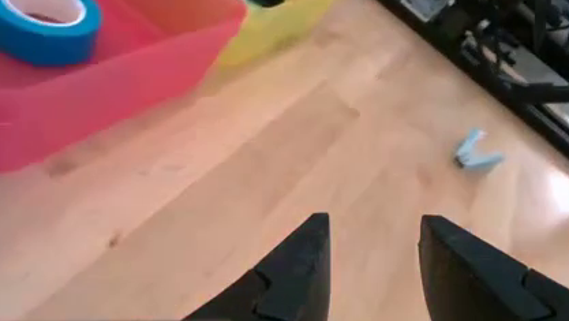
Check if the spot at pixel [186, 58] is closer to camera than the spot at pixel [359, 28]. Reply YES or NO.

YES

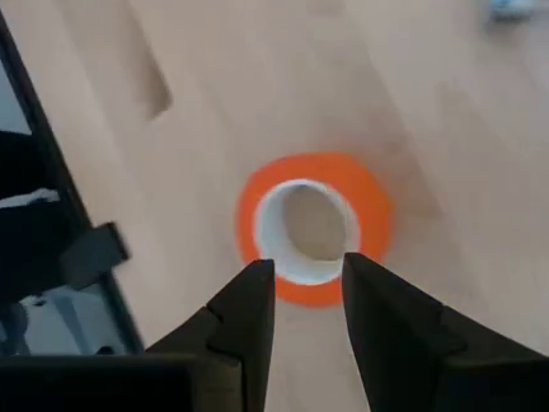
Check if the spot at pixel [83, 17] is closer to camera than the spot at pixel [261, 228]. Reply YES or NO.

NO

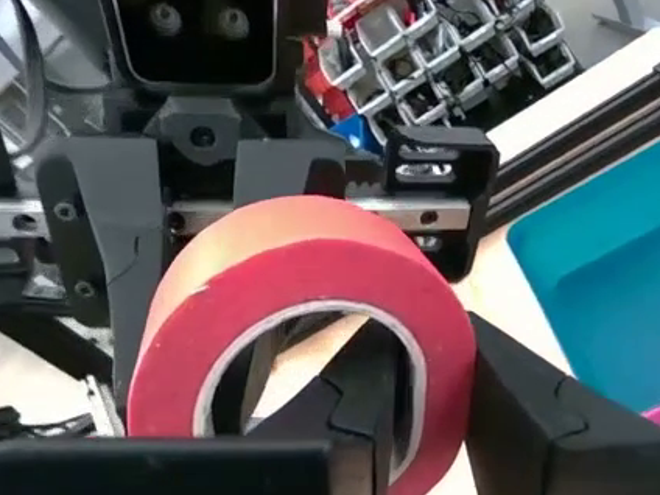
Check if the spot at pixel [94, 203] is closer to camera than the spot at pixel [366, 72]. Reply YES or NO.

YES

